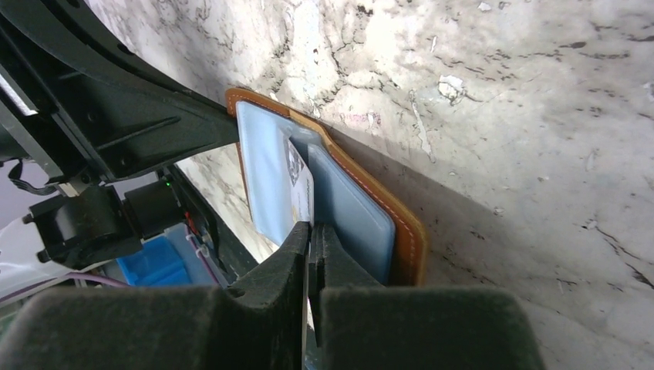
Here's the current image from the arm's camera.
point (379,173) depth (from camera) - 13 centimeters
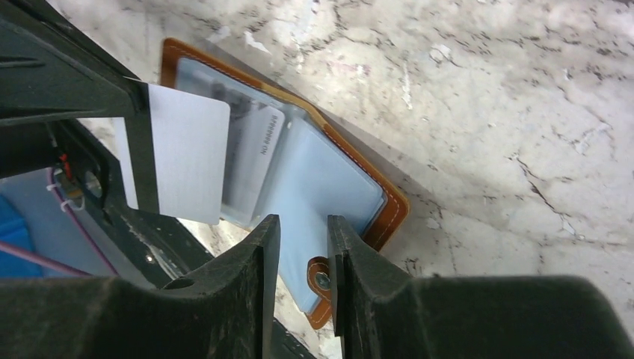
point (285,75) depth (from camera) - 17 centimeters
